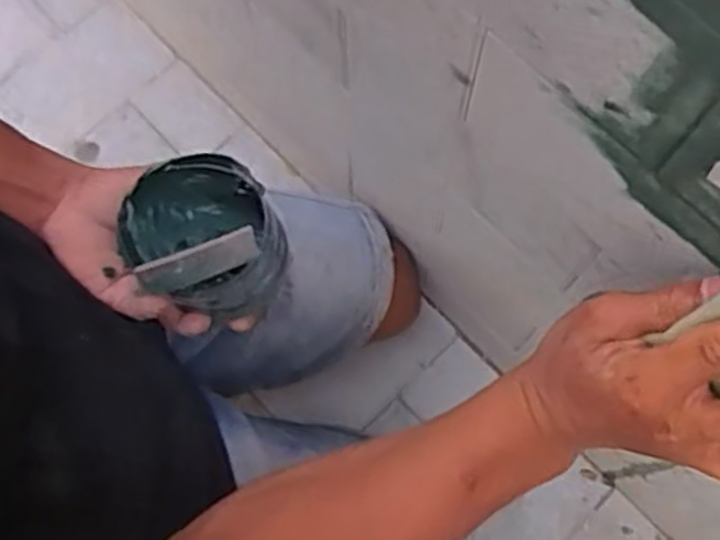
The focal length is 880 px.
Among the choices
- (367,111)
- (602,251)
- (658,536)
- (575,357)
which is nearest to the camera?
(575,357)

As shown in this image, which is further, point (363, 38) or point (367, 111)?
point (367, 111)

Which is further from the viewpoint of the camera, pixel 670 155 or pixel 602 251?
pixel 602 251

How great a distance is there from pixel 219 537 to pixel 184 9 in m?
0.54

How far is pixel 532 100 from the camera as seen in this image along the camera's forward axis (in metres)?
0.41

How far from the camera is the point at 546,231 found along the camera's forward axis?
1.697 ft

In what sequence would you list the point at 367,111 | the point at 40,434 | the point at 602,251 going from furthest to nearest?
the point at 367,111 > the point at 40,434 > the point at 602,251

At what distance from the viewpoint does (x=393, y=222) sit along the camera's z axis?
2.485 ft

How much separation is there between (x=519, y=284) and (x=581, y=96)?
0.25 m

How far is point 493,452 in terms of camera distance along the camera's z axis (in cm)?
42.3

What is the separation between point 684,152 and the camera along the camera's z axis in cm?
34.9

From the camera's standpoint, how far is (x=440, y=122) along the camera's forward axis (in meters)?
0.52

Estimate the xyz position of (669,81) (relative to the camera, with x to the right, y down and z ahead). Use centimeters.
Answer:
(11.4, -7.0, 32.3)

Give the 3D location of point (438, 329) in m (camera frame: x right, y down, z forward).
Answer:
(0.076, 0.058, 0.851)

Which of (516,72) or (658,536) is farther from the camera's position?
(658,536)

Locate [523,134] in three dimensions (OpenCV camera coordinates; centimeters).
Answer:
(8.4, -6.9, 44.8)

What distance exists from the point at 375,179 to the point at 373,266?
71 millimetres

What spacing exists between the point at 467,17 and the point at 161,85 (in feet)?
1.88

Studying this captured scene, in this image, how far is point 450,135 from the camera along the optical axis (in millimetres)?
523

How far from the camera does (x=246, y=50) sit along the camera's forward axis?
2.409 ft

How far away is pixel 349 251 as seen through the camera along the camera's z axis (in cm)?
70.4

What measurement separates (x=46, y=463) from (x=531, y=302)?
0.34 meters

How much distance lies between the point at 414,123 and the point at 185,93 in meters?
0.43
